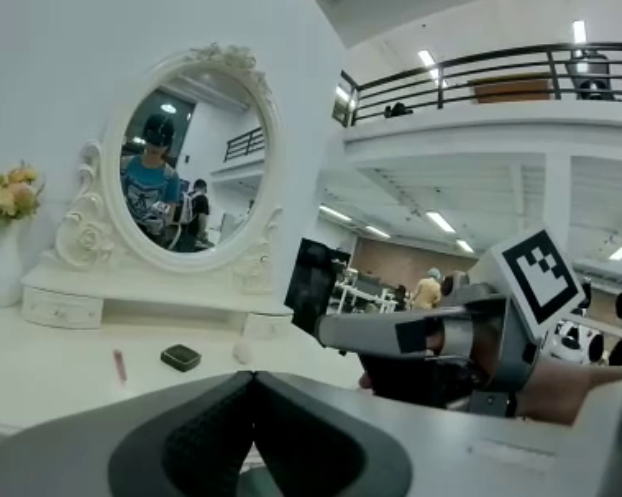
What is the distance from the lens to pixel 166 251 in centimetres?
59.7

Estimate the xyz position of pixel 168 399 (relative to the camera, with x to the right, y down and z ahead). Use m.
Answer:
(-0.048, 0.054, 0.069)

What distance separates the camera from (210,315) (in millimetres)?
697

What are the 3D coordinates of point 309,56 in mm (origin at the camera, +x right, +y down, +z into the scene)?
(28, -755, 859)

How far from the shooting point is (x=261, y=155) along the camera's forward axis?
80.6 cm

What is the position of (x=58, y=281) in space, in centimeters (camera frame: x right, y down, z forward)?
(-52.3, 6.8, 35.0)

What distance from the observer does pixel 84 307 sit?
1.208 ft

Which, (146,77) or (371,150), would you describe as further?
(371,150)

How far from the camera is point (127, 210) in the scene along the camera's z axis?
501mm

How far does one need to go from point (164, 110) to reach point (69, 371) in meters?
0.664

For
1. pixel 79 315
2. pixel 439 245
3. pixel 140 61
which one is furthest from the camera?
pixel 439 245

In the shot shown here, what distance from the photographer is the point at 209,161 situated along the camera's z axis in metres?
0.684

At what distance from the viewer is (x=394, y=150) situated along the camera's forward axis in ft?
9.126

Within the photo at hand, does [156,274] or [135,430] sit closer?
[135,430]

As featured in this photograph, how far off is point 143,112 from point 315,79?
2.217 ft

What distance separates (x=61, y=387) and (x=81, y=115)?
2.005 ft

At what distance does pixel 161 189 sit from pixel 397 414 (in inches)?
27.95

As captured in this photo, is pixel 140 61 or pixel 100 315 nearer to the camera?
pixel 100 315

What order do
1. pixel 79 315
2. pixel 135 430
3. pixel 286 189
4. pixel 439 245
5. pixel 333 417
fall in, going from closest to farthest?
1. pixel 135 430
2. pixel 333 417
3. pixel 79 315
4. pixel 286 189
5. pixel 439 245

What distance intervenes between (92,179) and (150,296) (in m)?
0.321

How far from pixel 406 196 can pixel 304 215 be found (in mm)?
3807

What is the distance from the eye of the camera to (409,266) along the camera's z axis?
5583 mm

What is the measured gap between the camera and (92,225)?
17.63 inches
